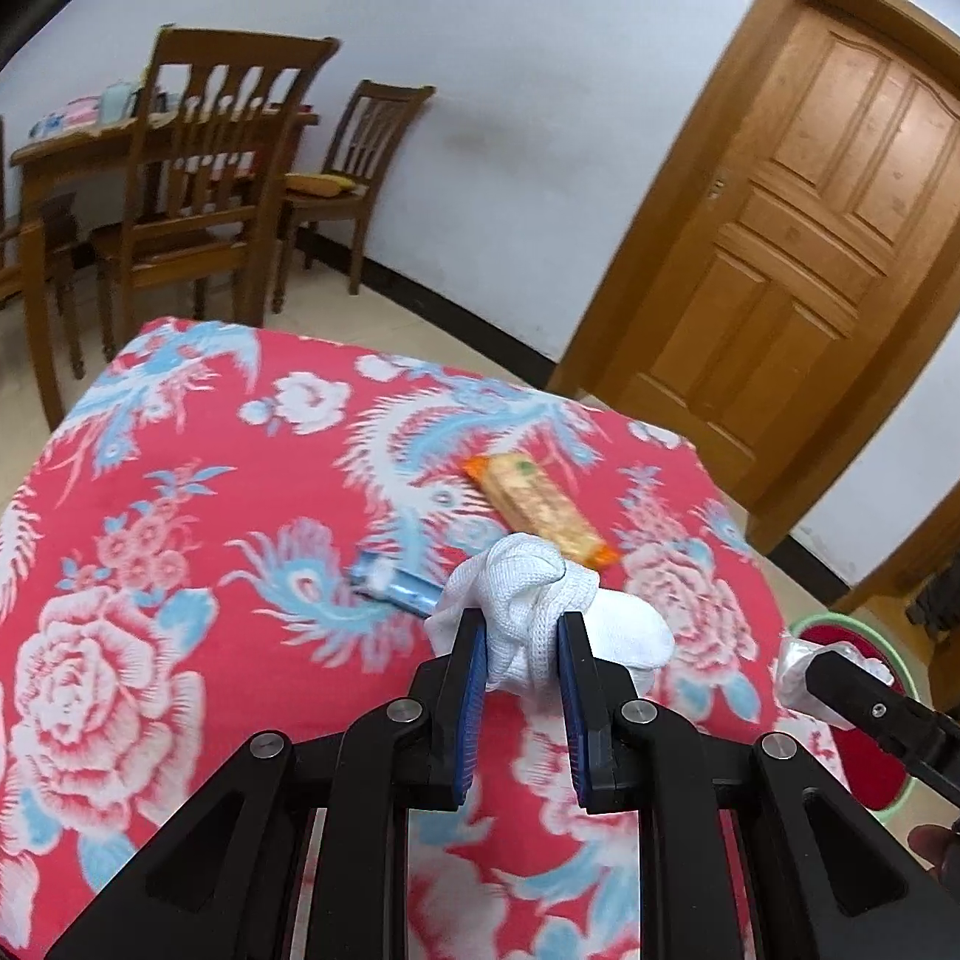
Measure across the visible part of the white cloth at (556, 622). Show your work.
Real size ~ 4.2 cm
Opposite edges: (514, 691), (589, 570)
Size in the image = sqrt((589 - 514)**2 + (691 - 570)**2) = 142 px
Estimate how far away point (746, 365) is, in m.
1.396
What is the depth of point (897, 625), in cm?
153.4
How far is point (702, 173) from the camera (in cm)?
106.9
